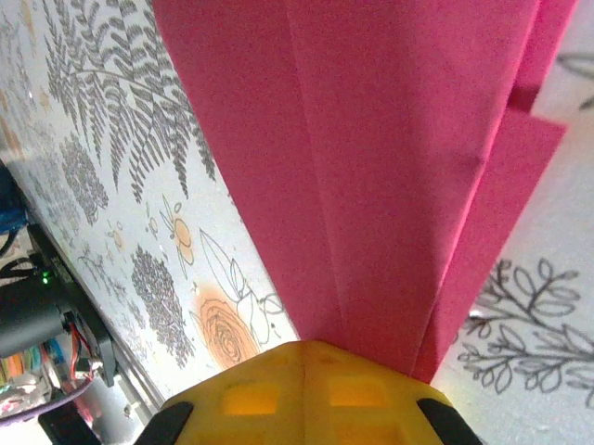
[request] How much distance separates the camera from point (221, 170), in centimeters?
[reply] It's about 9.7 centimeters away.
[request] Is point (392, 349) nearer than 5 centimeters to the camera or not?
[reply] No.
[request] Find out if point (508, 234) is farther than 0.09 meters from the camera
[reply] No.
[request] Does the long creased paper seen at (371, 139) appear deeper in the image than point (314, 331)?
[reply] No.
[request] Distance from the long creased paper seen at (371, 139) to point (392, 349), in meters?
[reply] ~0.042 meters
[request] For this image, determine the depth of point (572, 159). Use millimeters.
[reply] Looks like 43 millimeters.
